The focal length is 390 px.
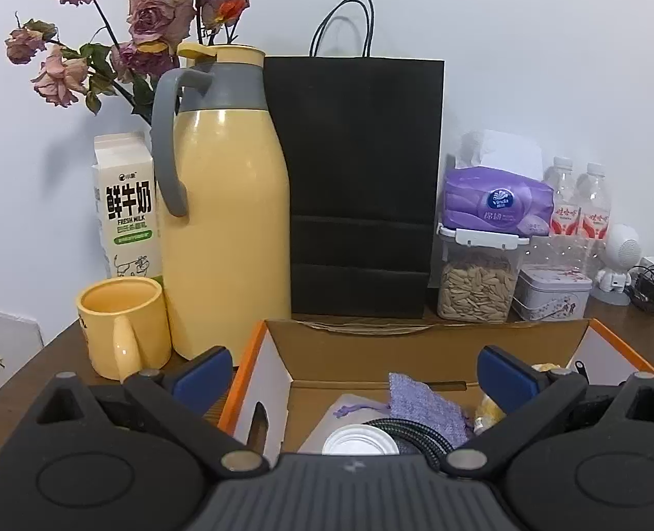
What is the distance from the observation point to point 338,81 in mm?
424

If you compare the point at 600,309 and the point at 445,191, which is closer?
the point at 445,191

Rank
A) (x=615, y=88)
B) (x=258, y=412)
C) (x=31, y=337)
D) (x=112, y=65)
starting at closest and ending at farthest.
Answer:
(x=258, y=412), (x=112, y=65), (x=615, y=88), (x=31, y=337)

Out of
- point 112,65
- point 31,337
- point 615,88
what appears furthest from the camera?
point 31,337

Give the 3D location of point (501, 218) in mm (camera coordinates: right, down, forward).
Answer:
(207, -56, 423)

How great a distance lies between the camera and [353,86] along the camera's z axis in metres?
0.423

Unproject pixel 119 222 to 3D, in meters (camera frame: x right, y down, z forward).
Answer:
(-0.254, -0.050, 0.419)

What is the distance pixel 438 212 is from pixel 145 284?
359 millimetres

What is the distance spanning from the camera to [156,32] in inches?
12.63

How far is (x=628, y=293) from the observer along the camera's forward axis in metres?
0.540

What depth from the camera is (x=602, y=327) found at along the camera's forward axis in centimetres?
30.4

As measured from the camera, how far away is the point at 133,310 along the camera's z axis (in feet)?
1.058

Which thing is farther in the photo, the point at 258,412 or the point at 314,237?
the point at 314,237

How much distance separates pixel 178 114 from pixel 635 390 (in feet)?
1.271

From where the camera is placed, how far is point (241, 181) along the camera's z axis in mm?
331

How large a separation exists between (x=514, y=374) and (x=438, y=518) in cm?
7.4

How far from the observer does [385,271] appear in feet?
1.585

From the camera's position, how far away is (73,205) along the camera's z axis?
609 mm

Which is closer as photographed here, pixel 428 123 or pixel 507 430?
pixel 507 430

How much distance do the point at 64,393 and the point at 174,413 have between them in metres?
0.033

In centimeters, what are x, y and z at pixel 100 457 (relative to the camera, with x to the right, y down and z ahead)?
(-4.2, 3.5, 5.5)

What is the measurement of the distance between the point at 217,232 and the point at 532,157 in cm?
41.2

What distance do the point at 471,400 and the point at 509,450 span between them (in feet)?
0.978
